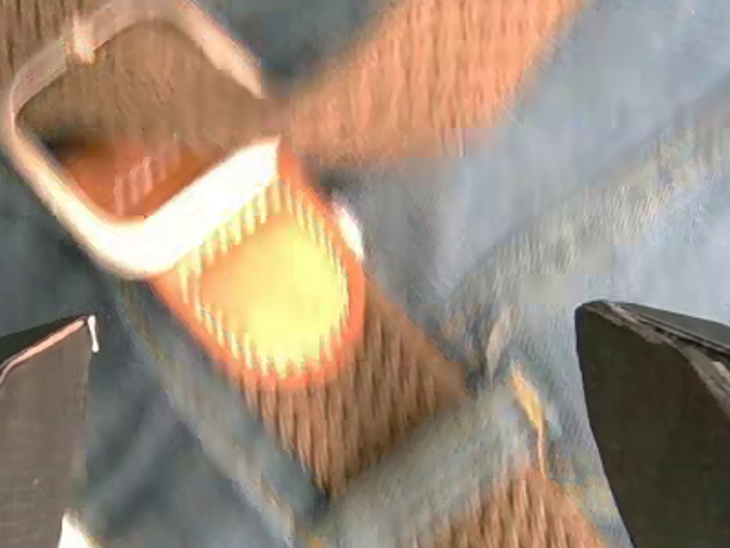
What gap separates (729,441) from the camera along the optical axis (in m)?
0.070

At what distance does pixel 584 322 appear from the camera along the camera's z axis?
102 millimetres

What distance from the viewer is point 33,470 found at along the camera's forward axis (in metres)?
0.075

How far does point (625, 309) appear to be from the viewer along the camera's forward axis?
9.7 centimetres

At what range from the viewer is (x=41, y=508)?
0.078 m

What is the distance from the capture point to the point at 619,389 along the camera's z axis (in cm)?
9.2

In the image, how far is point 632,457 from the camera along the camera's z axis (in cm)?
8.8

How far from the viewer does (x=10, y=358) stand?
0.073 metres
